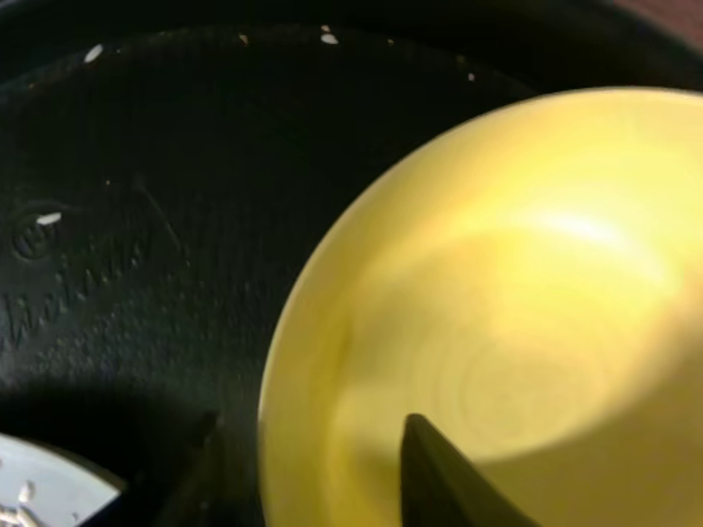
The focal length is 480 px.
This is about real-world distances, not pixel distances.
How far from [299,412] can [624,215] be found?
3.25 inches

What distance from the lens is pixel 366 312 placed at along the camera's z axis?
4.72 inches

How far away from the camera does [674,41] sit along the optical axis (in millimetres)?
116

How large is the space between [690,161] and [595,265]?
0.04 meters

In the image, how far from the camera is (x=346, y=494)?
0.373 ft

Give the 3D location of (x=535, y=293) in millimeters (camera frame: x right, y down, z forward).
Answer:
(46, 8, 125)

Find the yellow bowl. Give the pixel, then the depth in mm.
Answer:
(529, 293), 125 mm

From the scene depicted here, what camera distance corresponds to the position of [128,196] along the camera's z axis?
0.13m

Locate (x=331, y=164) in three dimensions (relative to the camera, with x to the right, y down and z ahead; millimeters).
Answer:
(-6, -27, 131)

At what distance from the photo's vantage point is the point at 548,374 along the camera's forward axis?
124 millimetres

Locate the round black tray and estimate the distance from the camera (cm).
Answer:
[60,220], 12.8 cm

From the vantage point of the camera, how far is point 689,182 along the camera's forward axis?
0.312ft

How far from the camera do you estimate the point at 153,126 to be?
130mm

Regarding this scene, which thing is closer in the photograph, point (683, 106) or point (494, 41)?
point (683, 106)

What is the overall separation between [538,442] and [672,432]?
0.099ft

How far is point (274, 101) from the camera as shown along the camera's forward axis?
131 mm

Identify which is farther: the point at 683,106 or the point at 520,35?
the point at 520,35

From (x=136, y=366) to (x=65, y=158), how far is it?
0.208ft
